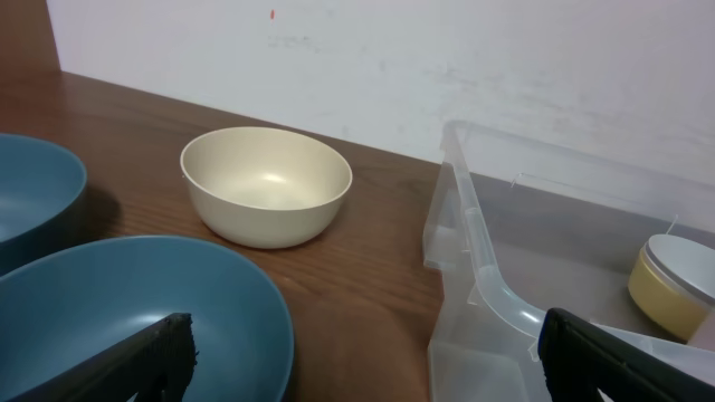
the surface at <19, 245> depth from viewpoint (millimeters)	232
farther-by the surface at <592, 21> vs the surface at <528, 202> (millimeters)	77
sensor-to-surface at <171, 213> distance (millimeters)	371
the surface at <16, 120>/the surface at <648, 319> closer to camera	surface at <648, 319>
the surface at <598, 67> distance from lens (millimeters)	521
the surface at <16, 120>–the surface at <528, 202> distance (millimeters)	643
